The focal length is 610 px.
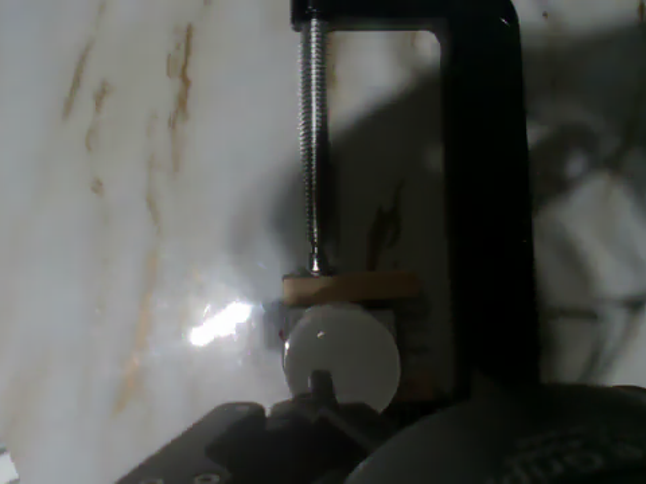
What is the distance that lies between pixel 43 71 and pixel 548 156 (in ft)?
0.973

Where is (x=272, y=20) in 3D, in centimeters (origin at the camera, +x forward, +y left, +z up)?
(35.5, 3.0, 12.9)

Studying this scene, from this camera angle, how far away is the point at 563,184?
36.3cm

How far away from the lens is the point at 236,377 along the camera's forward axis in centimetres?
34.8

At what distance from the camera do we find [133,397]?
0.343m

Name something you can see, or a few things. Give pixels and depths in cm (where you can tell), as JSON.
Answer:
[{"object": "bulb", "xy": [339, 352]}, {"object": "block", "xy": [350, 288], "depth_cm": 33.0}, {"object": "clamp screw", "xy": [316, 135], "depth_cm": 35.5}]

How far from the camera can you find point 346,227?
13.97 inches

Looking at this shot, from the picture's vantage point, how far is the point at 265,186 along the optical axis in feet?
1.154

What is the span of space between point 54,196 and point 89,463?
15.3 centimetres

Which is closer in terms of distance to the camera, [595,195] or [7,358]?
[7,358]

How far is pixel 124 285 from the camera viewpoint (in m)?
0.344

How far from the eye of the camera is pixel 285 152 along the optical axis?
35.3cm

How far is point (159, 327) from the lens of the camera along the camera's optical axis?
345 mm

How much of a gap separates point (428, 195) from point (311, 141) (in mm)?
75

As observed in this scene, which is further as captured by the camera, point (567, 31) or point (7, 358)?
point (567, 31)

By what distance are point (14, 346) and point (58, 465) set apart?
72mm

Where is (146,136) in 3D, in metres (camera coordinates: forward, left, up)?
(0.348, 0.102, 0.061)
